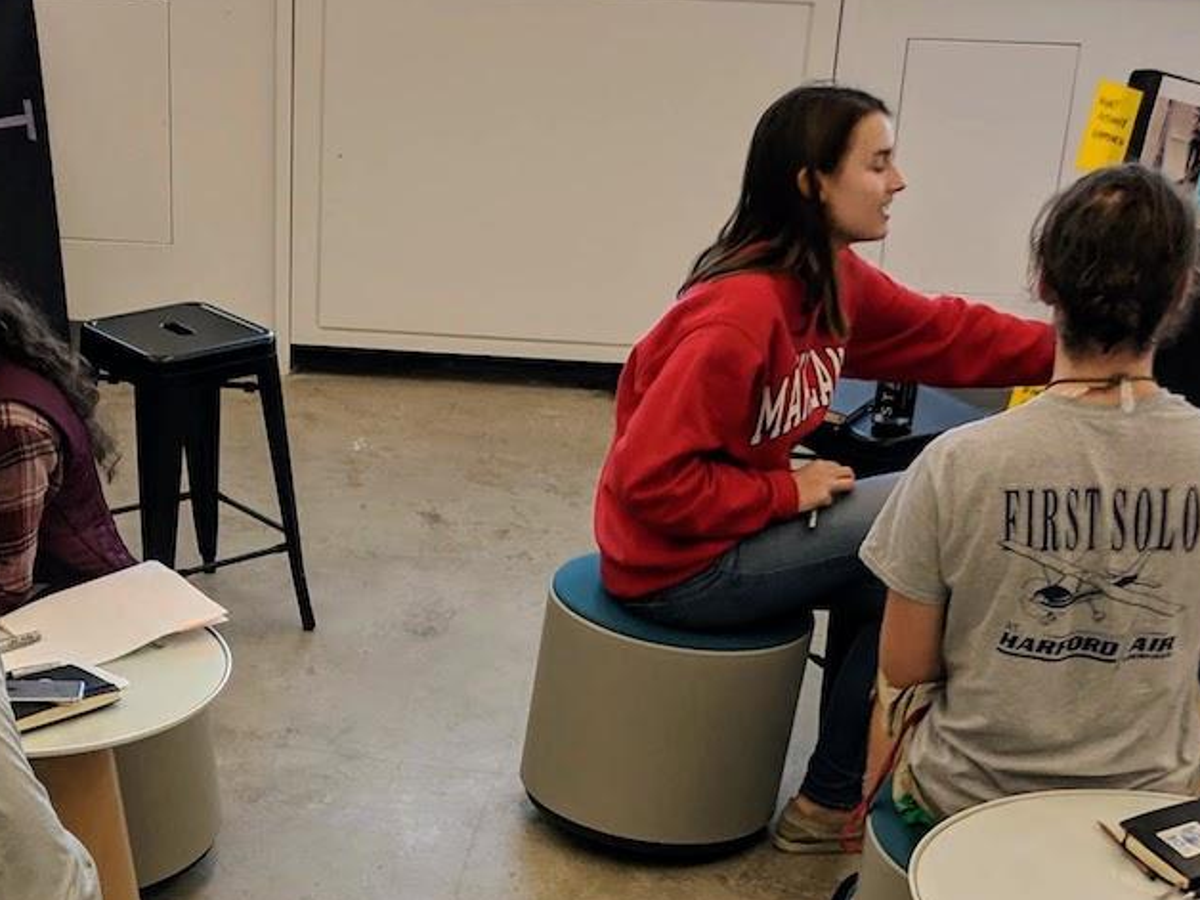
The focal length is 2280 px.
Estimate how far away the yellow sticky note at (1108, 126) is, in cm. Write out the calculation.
Edge pixels: (1115, 79), (1089, 172)
Physical size ≈ 17.1 cm
Apparent size = √((1115 - 1089)² + (172 - 79)²) = 97 px
Depth = focal length · physical size / apparent size = 2280 · 17.1 / 97 = 401.9 cm
